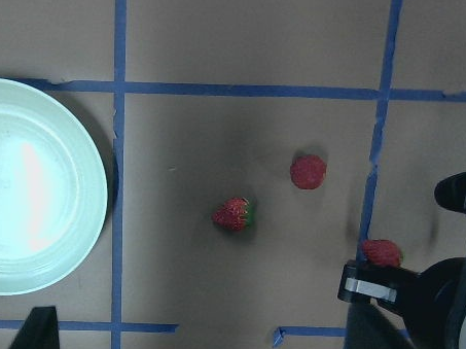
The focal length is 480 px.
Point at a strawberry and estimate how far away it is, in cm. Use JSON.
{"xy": [233, 215], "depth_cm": 42.7}
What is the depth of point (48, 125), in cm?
42.5
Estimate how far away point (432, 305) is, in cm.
28.6
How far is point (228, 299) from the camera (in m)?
0.478
